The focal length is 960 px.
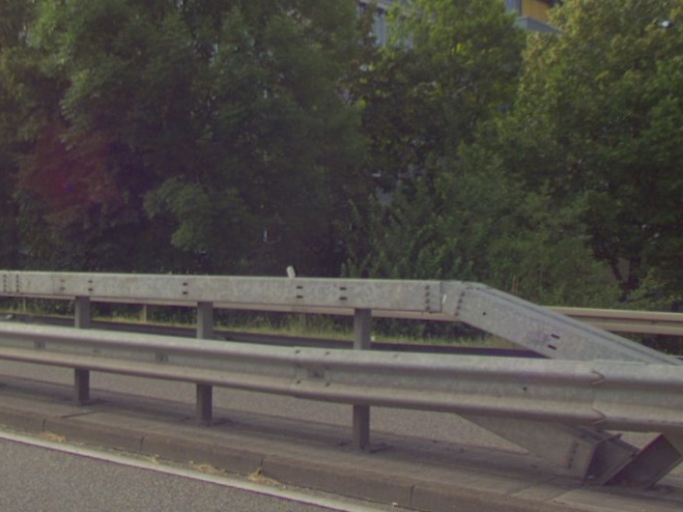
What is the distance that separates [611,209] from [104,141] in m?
12.4

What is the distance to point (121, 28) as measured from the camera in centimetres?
2070

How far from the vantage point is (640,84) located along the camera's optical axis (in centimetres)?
2462

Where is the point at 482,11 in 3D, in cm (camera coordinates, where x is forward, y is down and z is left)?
(3487, -837, -480)

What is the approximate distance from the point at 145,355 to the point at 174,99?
48.8 ft

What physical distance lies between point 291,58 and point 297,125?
1492 mm

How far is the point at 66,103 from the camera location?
24.5m

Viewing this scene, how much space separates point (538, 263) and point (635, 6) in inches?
431

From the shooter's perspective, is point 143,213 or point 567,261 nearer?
point 567,261

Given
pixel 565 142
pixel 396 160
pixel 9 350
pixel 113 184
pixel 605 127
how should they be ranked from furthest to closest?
pixel 396 160 > pixel 565 142 > pixel 605 127 > pixel 113 184 > pixel 9 350

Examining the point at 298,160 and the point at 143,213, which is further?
the point at 143,213

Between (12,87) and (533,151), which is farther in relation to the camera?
(533,151)

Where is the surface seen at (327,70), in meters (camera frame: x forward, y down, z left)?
(22.25, -4.16, 0.35)

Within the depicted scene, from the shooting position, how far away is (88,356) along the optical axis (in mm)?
7164

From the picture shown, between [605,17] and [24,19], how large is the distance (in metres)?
15.1

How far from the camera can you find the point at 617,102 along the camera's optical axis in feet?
82.1

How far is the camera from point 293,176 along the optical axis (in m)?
22.8

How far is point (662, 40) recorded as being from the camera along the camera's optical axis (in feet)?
81.9

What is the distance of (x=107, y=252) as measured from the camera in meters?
23.9

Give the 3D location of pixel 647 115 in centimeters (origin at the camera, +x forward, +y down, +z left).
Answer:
(2570, -345, -749)

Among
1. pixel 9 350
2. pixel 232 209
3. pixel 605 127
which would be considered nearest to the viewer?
pixel 9 350

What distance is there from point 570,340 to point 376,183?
93.4 ft

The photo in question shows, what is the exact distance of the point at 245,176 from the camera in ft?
73.6
